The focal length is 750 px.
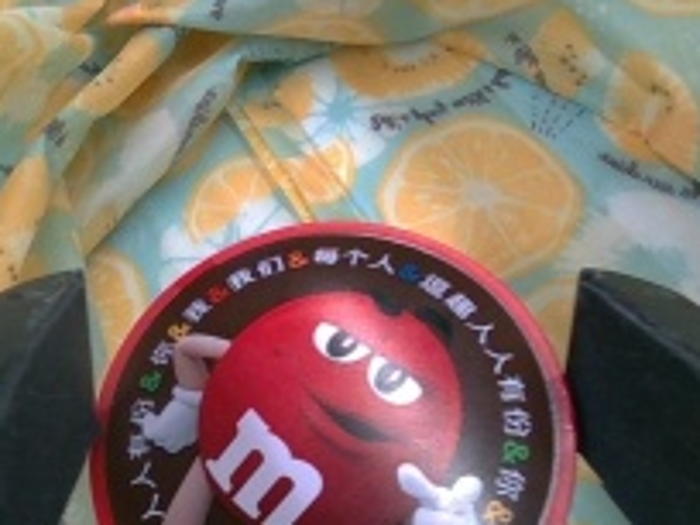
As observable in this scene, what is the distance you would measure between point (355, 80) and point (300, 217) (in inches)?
2.04

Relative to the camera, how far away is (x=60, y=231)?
0.573 ft

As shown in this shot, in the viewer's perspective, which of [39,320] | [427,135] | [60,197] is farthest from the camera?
[427,135]

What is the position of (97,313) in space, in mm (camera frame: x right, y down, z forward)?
(-68, 14, 195)

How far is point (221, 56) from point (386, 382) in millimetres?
140

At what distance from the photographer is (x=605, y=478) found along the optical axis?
92 mm

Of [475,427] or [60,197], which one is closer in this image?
[475,427]

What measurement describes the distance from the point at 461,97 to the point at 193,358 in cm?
15.2

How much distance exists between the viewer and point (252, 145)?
21.3cm

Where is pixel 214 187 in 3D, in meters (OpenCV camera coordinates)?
(-0.039, -0.021, 0.211)

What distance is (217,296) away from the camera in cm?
9.2

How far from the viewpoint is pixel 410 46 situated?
0.23 m

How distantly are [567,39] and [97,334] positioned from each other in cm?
14.6

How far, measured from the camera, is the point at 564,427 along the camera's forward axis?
81 millimetres

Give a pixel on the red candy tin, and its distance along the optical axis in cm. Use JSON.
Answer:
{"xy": [334, 461], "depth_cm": 9.1}

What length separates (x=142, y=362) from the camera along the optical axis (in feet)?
0.29

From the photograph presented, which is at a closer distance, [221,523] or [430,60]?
[221,523]

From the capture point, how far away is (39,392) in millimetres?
74
